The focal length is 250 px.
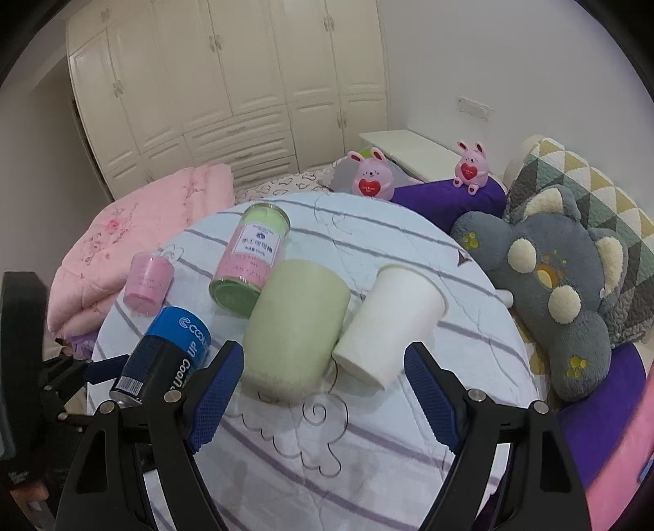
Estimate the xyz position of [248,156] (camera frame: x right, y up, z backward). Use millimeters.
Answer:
(-562, 936, -1685)

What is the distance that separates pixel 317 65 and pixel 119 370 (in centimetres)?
197.7

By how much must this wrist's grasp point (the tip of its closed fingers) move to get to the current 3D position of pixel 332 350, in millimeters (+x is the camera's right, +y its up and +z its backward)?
(7, -19, -65)

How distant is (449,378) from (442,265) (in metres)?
0.224

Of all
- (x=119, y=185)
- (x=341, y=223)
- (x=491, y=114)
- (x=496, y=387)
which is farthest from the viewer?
(x=119, y=185)

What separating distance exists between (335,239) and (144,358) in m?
0.265

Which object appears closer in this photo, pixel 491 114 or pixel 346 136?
pixel 491 114

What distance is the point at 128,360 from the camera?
152 millimetres

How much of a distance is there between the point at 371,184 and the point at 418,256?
35.6 cm

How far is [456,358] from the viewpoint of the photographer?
0.199m

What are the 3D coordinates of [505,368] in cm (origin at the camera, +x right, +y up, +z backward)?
(17.2, -8.3, -18.0)

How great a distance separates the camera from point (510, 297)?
543mm

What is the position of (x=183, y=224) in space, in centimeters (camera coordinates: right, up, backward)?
(-51.5, 20.6, -81.6)

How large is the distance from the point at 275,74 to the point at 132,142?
117.1 cm

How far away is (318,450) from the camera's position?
0.165 meters

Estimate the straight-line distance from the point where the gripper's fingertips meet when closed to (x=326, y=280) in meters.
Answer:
0.079

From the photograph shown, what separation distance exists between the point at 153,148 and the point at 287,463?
2076 millimetres

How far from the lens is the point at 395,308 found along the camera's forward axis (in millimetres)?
180

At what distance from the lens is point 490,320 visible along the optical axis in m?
0.219

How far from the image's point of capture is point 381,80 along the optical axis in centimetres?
145.9

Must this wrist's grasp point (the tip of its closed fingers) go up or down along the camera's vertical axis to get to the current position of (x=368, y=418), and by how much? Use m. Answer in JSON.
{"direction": "down", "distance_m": 0.074}

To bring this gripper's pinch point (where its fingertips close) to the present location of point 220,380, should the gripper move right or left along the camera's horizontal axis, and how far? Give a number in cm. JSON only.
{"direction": "left", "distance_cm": 4.2}

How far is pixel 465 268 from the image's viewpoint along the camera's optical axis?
0.891ft

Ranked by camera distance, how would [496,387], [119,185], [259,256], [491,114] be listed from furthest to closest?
1. [119,185]
2. [491,114]
3. [259,256]
4. [496,387]

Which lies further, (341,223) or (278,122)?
(278,122)

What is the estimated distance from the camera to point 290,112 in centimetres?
153.5

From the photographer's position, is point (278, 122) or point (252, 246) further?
point (278, 122)
